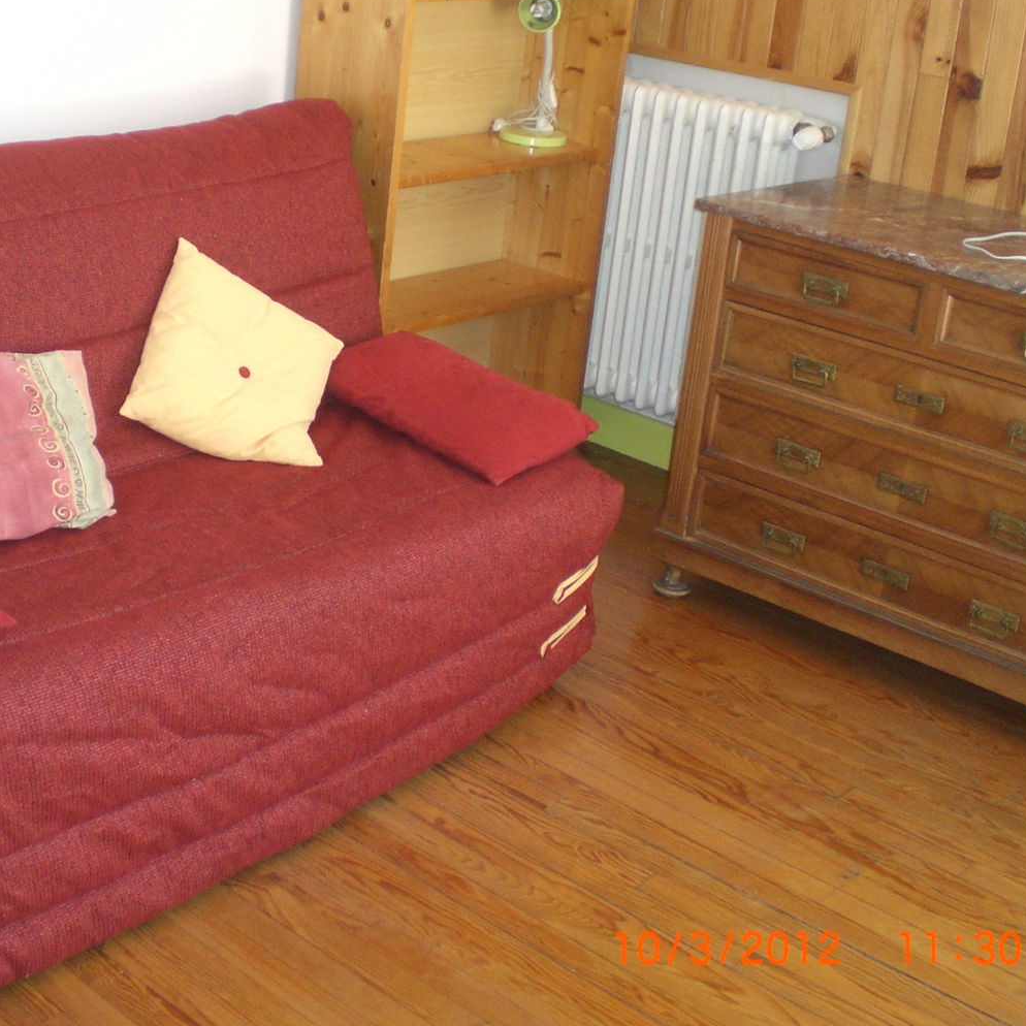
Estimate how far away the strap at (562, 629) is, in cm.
360.5
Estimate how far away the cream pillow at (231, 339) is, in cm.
349.7
